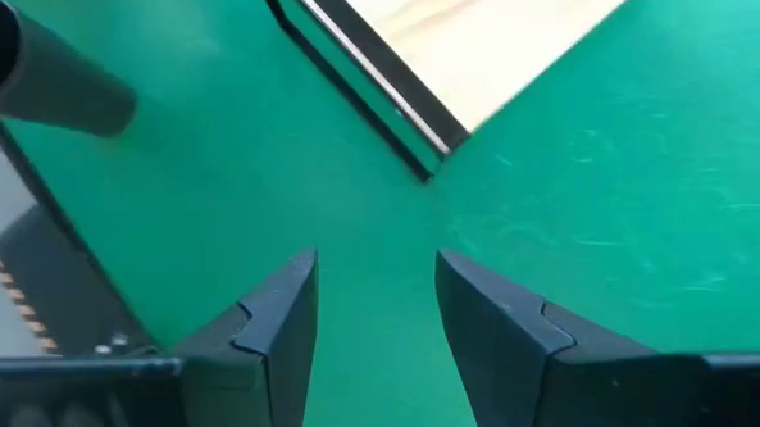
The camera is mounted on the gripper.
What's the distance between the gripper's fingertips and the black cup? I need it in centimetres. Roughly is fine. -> 29 centimeters
